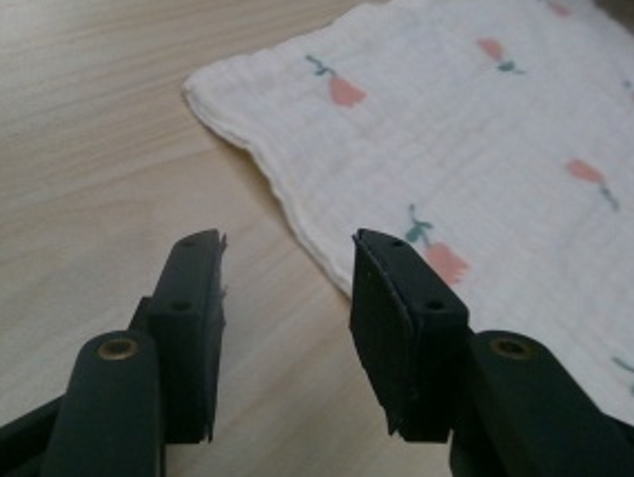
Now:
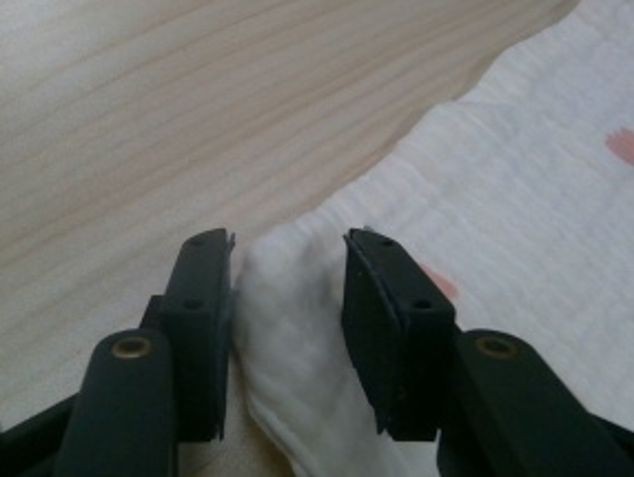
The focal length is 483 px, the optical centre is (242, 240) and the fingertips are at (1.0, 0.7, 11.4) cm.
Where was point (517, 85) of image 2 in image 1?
[421, 2]
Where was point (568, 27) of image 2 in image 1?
out of view
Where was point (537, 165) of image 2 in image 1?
[427, 46]
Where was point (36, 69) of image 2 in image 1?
out of view
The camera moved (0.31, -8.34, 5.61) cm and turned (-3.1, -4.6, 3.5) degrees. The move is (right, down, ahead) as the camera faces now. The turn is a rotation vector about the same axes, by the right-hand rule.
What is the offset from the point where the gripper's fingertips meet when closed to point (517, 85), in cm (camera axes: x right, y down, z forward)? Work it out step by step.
In image 1: (421, 2)
Lens distortion: small
Without the rotation = (421, 2) rotated by (3.1, 4.6, -3.5) degrees = (456, -53)
Shift in y = -53 - 85 = -138 px
Pixels from centre = -53 - 240 = -293 px
Depth = (focal length · move down - pixels from centre · move ahead) / shift = (483 · (-8.34) - (-293) · 5.61) / (-138) = (-4028.22 - (-1643.73)) / (-138) = -2384.49 / (-138) = 17.3 cm
Right of the camera ≈ 10.0 cm
Down from the camera ≈ -5.6 cm
Offset = (right, down, depth) - fingertips = (10.0, -5.6, 17.3) - (1.0, 0.7, 11.4) = (9.0, -6.3, 5.9) cm
Would closing now pinch that exact spot? no
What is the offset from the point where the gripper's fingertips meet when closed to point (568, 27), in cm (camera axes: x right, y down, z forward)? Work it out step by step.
In image 1: out of view, so can't triangulate
Estimated depth ≈ 19.4 cm
Right of the camera ≈ 13.3 cm
Down from the camera ≈ -8.6 cm
Offset = (right, down, depth) - fingertips = (13.3, -8.6, 19.4) - (1.0, 0.7, 11.4) = (12.3, -9.3, 8.0) cm
Would closing now pinch that exact spot? no
